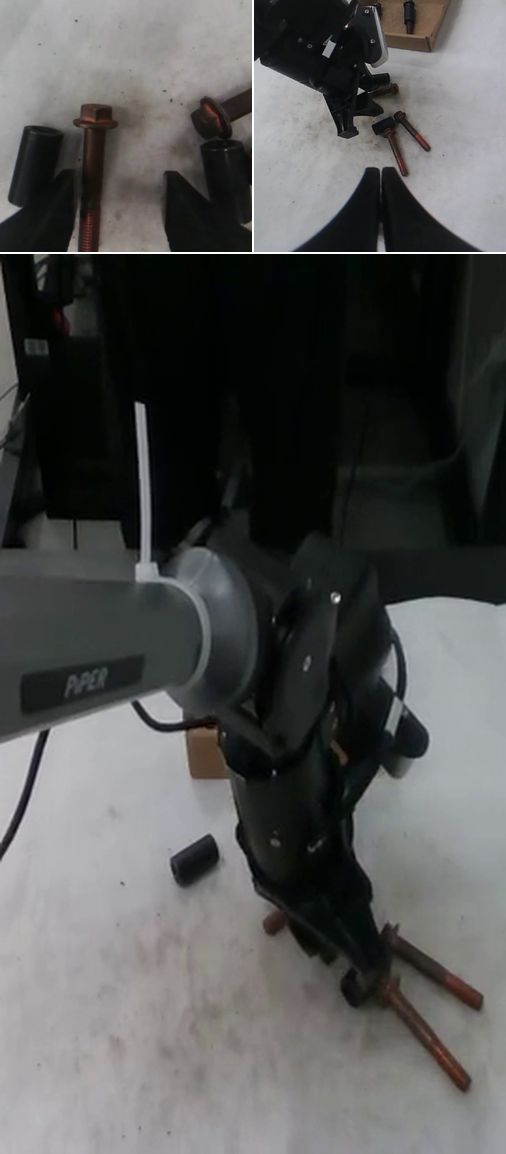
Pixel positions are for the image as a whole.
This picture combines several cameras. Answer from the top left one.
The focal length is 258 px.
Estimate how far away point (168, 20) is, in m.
0.119
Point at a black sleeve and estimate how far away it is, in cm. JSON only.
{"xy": [36, 164], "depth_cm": 11.1}
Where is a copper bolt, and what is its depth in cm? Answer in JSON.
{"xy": [95, 173], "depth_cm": 11.4}
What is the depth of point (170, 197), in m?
0.112
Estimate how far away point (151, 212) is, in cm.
12.6
